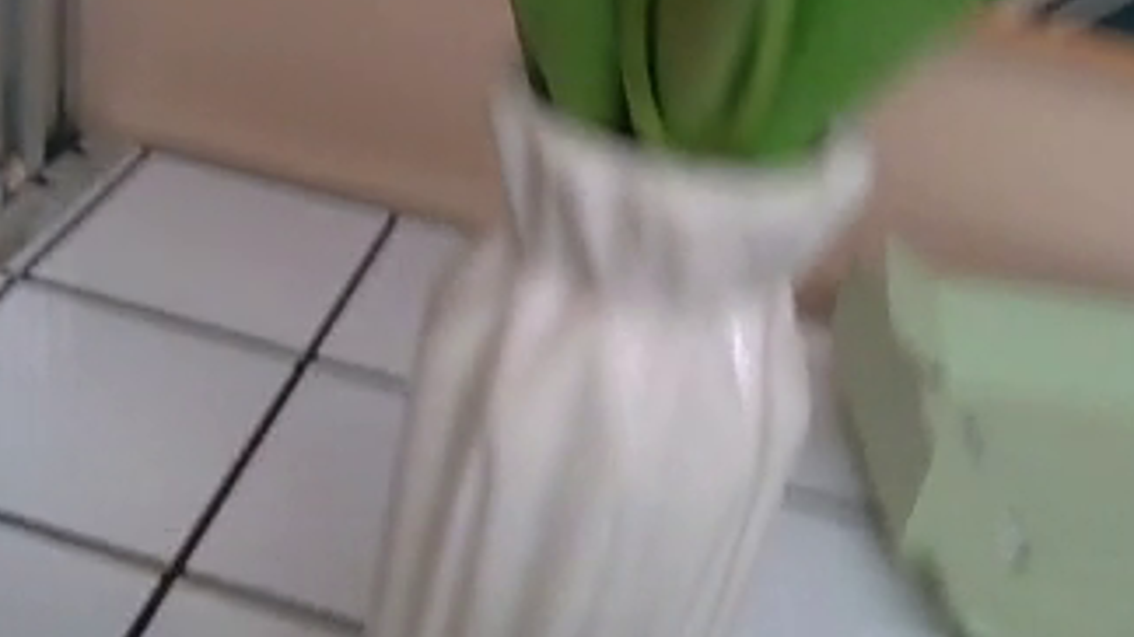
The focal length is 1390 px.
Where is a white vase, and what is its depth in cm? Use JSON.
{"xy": [610, 379], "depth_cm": 18.1}
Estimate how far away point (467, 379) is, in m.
0.190
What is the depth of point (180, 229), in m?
0.487
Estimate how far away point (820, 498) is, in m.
0.409
